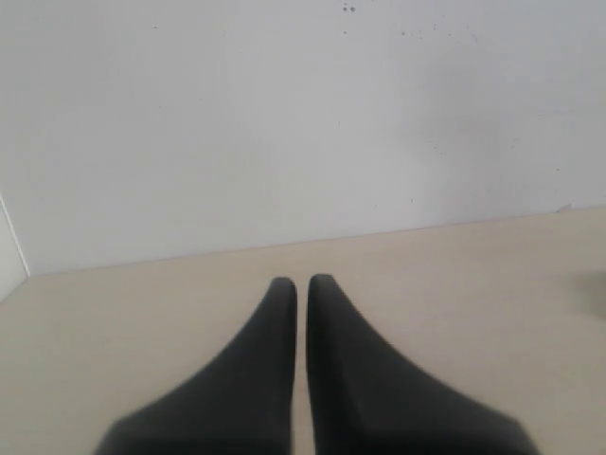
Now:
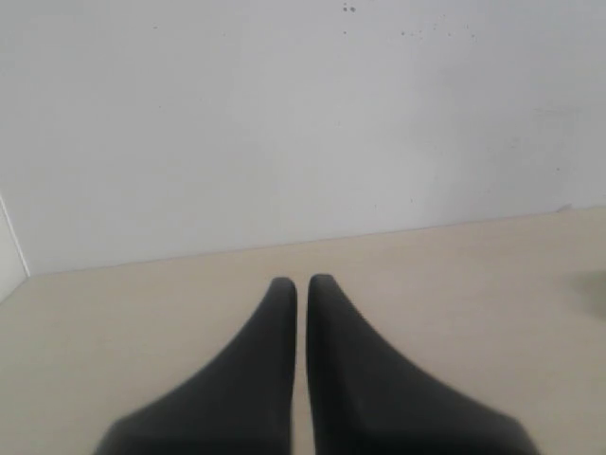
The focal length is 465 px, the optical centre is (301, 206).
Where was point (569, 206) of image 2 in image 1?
[569, 206]
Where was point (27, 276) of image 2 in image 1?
[28, 276]
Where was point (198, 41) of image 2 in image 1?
[198, 41]
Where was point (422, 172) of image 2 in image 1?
[422, 172]
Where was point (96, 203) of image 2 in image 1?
[95, 203]
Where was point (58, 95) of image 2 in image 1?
[57, 95]
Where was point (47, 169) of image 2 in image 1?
[47, 169]
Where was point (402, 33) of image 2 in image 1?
[402, 33]
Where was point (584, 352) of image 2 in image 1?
[583, 352]
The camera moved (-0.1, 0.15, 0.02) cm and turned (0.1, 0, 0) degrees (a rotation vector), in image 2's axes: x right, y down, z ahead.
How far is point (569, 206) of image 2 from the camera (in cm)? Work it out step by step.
Match in image 1: (569, 206)
Lens distortion: small
With the camera's turn undone = (569, 206) rotated by (-0.1, 0, 0) degrees = (569, 207)
Shift in y = 207 - 206 = 1 px, too small to triangulate
Depth ≈ 69.3 cm
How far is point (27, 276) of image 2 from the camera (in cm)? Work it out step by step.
Match in image 1: (28, 276)
Lens distortion: small
With the camera's turn undone = (28, 276) rotated by (-0.1, 0, 0) degrees = (28, 277)
Shift in x = 28 - 27 = 1 px, too small to triangulate
Depth ≈ 73.0 cm
